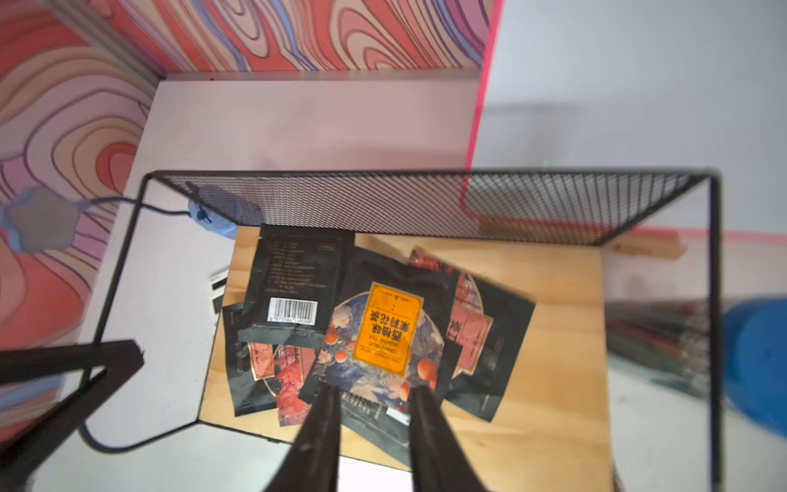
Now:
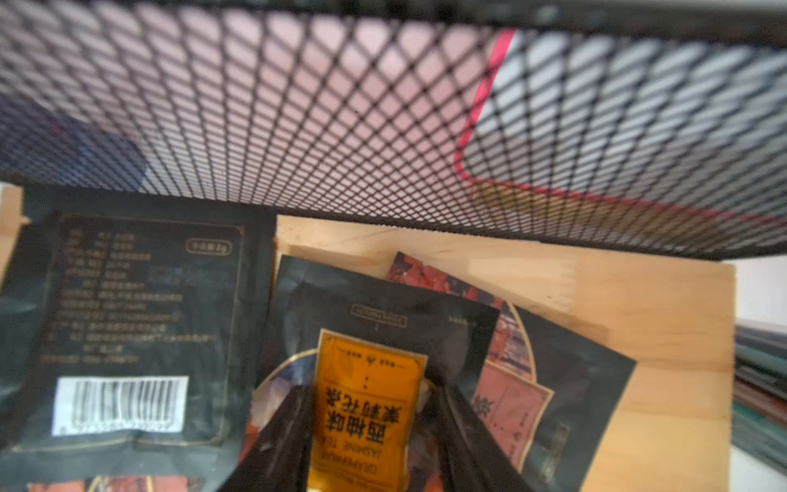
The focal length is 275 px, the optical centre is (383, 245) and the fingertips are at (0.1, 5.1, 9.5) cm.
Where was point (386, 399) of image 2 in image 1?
[402, 317]
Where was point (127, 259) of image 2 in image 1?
[294, 252]
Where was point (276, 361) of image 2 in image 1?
[348, 297]
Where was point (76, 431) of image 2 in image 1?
[275, 320]
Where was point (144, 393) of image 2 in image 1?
[301, 306]
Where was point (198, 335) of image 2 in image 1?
[321, 284]
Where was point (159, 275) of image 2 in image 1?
[306, 258]
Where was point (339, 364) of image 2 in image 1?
[380, 299]
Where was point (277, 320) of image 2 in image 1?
[351, 278]
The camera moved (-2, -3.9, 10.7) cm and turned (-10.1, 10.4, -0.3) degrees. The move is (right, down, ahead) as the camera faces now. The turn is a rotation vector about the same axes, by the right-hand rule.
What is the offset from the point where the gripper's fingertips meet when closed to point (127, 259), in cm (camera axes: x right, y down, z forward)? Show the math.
Same point in image 1: (294, 252)
Lens distortion: small
With the camera's turn undone = (294, 252) rotated by (10.1, -10.4, 0.3) degrees = (233, 201)
Disparity in x = 233 - 127 = 106 px
Pixels from centre = 233 - 383 = -150 px
Depth = (focal length * move right - pixels from centre * move ahead) / disparity = (275 * (-2) - (-150) * 10.7) / 106 = (-550 - (-1605)) / 106 = 1055 / 106 = 10.0 cm
Right of the camera = (x - centre x) * depth / focal length = (127 - 383) * 10.0 / 275 = -9.3 cm
Down from the camera = (y - centre y) * depth / focal length = (259 - 245) * 10.0 / 275 = 0.5 cm
Offset = (right, down, depth) - fingertips = (-9.3, 0.5, 10.0) - (0.1, 5.1, 9.5) = (-9.4, -4.6, 0.5) cm
Would closing now pinch that exact spot? no
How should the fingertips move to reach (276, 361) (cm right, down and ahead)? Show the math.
Same point in image 1: (348, 297)
Lens distortion: small
With the camera's turn undone = (348, 297) rotated by (10.1, -10.4, 0.3) degrees = (296, 249)
Disparity in y = 249 - 361 = -112 px
Pixels from centre = 249 - 245 = 4 px
Depth = (focal length * move down - pixels from centre * move ahead) / disparity = (275 * (-3.9) - 4 * 10.7) / (-112) = (-1072.5 - 42.8) / (-112) = -1115.3 / (-112) = 10.0 cm
Right of the camera: about -3.8 cm
Down from the camera: about 3.9 cm
Offset = (right, down, depth) - fingertips = (-3.8, 3.9, 10.0) - (0.1, 5.1, 9.5) = (-3.9, -1.2, 0.5) cm
Would closing now pinch that exact spot? maybe
